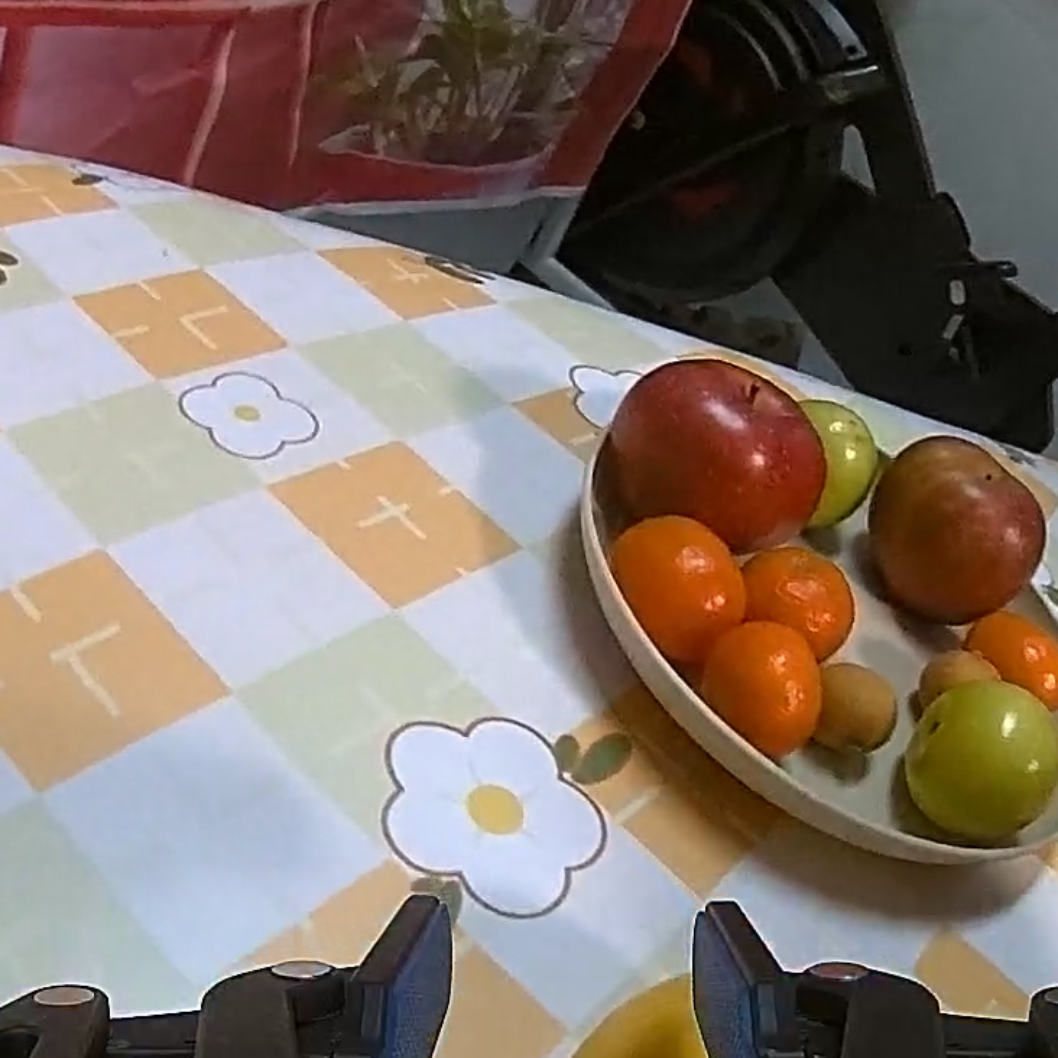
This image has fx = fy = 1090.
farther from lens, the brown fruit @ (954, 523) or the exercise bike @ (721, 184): the exercise bike
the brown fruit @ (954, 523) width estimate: 2.5 inches
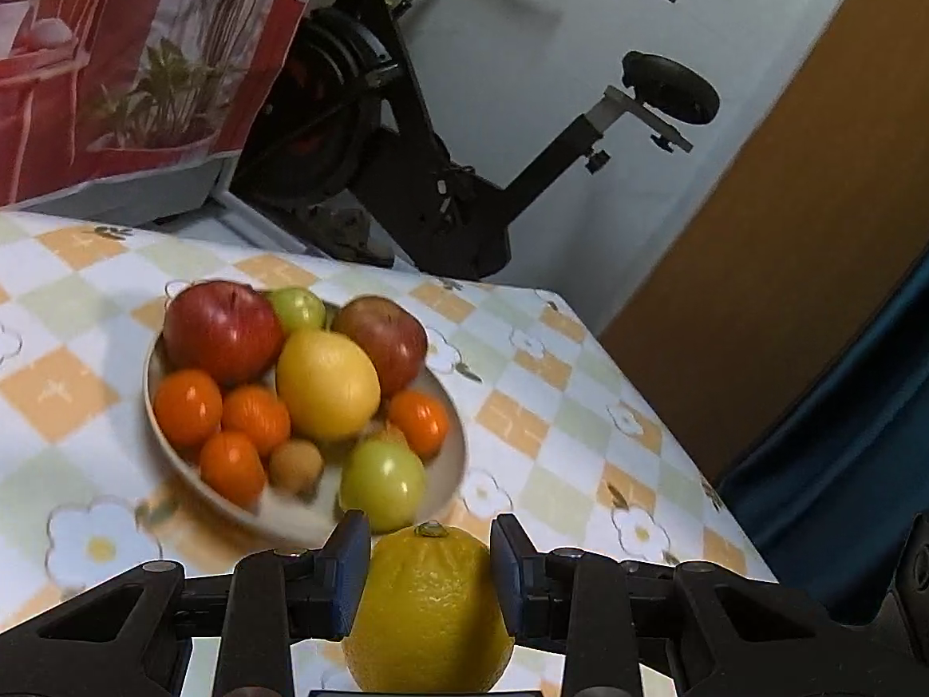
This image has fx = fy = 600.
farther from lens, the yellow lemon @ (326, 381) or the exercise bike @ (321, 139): the exercise bike
